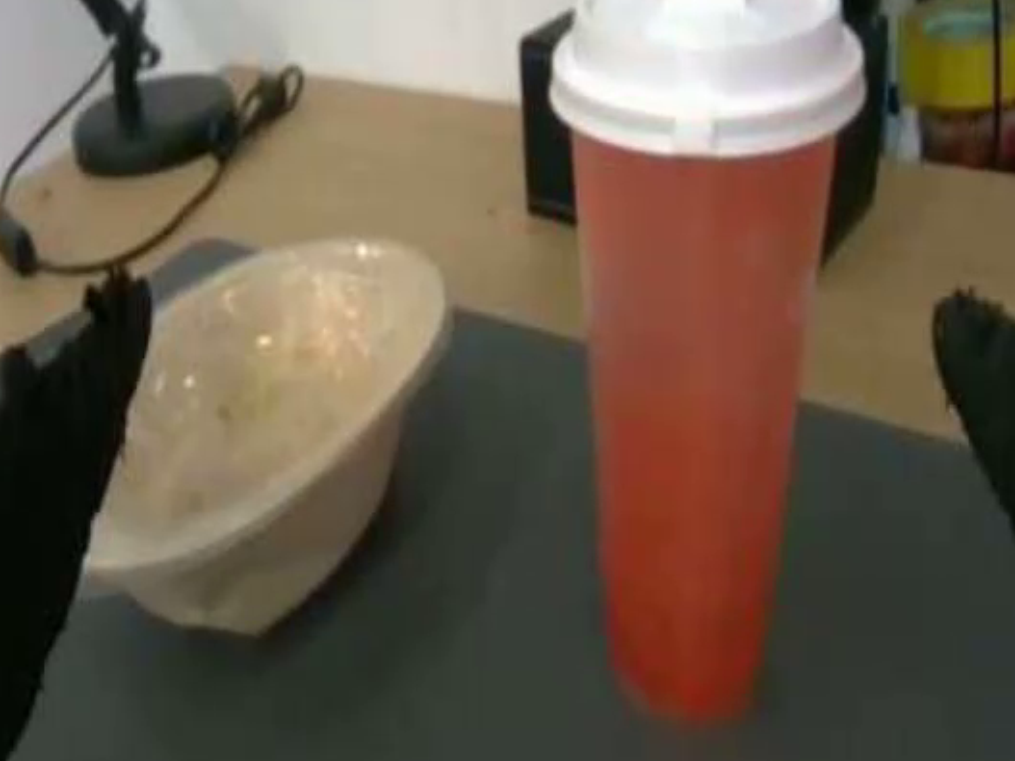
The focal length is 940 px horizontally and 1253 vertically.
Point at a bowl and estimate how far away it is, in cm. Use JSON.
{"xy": [289, 363], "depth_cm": 46.9}
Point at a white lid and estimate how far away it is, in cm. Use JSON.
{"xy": [713, 45], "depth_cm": 24.1}
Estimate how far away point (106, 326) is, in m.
0.105
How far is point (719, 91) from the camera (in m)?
0.239
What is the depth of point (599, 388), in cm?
29.8
